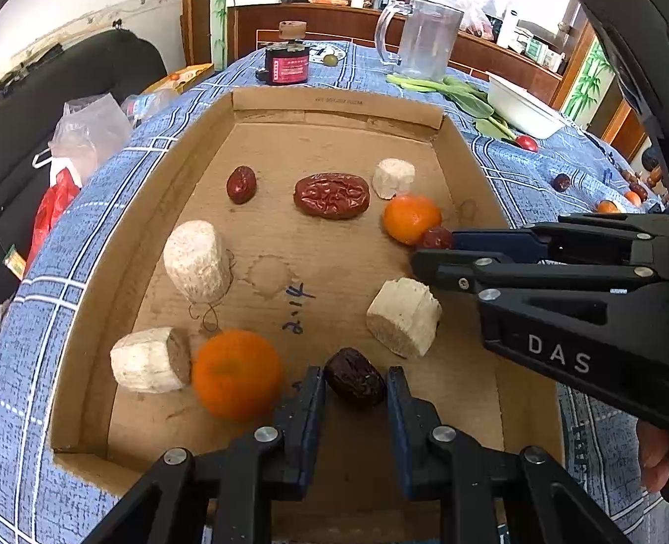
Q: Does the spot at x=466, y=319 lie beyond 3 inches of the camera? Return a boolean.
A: True
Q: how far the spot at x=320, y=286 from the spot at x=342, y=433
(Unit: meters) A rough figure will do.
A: Approx. 0.07 meters.
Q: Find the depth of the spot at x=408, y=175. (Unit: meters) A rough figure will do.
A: Approx. 0.19 meters.
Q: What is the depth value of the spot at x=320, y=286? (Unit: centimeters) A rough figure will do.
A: Approx. 16 centimeters.
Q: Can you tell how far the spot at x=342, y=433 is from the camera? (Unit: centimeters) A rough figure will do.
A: Approx. 11 centimeters.
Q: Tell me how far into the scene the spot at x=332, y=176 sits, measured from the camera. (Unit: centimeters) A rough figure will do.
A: Approx. 17 centimeters.
